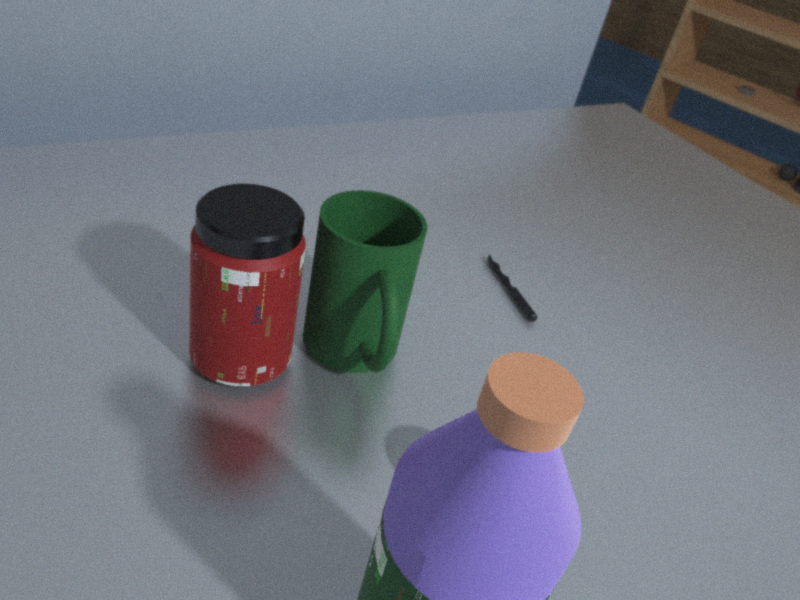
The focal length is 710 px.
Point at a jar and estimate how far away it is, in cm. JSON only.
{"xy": [245, 283], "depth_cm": 38.6}
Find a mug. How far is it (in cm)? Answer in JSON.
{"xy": [361, 278], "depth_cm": 42.3}
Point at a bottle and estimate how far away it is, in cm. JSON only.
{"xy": [485, 496], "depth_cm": 21.8}
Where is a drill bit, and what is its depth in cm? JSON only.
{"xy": [513, 291], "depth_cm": 57.1}
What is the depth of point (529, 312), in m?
0.55
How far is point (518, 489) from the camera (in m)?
0.22
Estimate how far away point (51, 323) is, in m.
0.45
